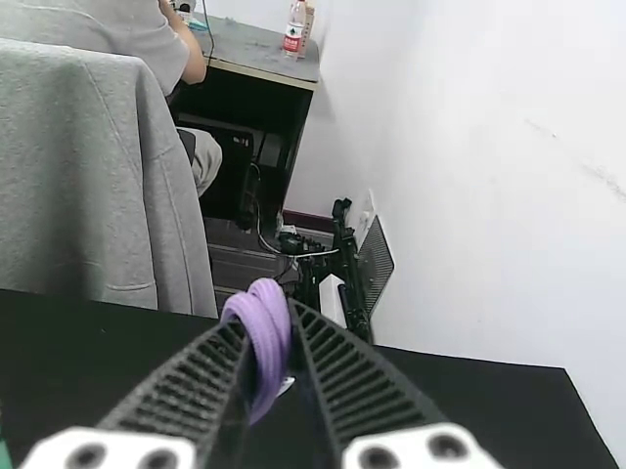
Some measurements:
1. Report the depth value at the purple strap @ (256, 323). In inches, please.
Close to 4.5 inches.
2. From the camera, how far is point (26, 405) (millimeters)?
I'd estimate 408 millimeters.
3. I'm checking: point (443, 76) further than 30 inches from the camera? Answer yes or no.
yes
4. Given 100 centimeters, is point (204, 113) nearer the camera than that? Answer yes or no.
no
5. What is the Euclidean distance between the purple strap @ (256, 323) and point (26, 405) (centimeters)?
My estimate is 40.7 centimeters.
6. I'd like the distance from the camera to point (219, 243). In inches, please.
Somewhere near 72.9 inches.
